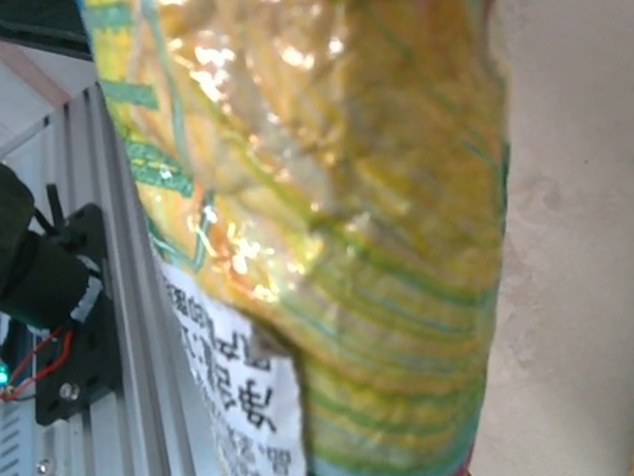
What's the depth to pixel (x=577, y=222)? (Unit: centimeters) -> The depth is 30.2 cm.
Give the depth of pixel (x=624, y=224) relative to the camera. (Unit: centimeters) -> 28.9 cm.
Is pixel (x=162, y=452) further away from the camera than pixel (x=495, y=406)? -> Yep
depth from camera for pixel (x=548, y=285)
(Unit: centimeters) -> About 29.1 cm.
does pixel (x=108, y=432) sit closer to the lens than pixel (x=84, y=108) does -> Yep
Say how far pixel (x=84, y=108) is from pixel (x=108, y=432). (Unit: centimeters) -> Looks like 40.7 cm.
